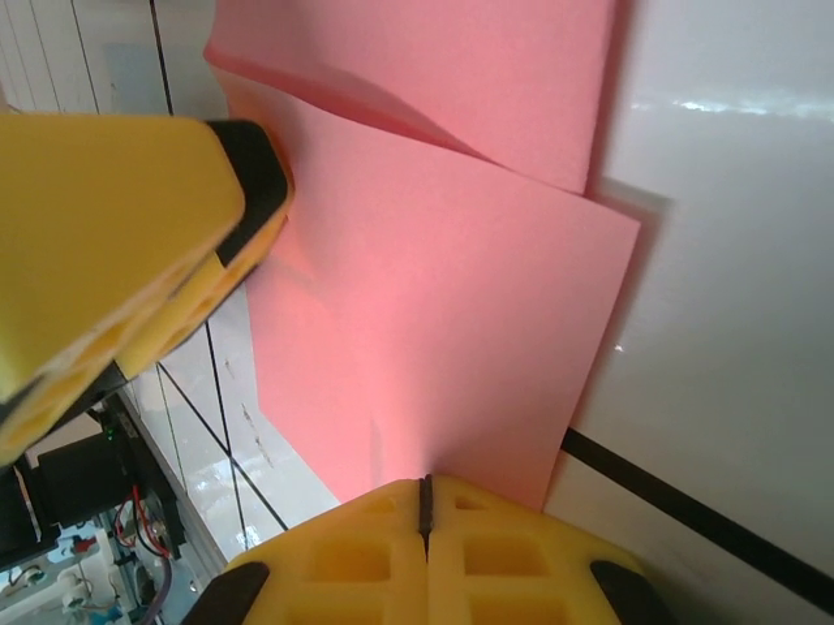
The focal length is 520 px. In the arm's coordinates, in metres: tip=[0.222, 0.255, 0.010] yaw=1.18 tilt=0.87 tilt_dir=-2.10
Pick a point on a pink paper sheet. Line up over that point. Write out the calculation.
Pink paper sheet: at (490, 78)
Where the gripper would land: (442, 499)
Gap right in the image ≈ 0.011 m
Gap up in the image ≈ 0.070 m
Image right, in the arm's axes = (cos(yaw), sin(yaw)) = (cos(1.18), sin(1.18)) = (0.381, 0.925)
Image up, in the arm's axes = (-sin(yaw), cos(yaw)) = (-0.925, 0.381)
Move = gap right × image right + gap up × image up = 0.011 × (0.381, 0.925) + 0.070 × (-0.925, 0.381) = (-0.061, 0.037) m
Target = tip + move = (0.222, 0.255) + (-0.061, 0.037) = (0.161, 0.292) m
Distance to move = √((-0.061)² + 0.037²) = 0.071 m
Already lined up (within 0.02 m)? 0.071 ≥ 0.02, so no
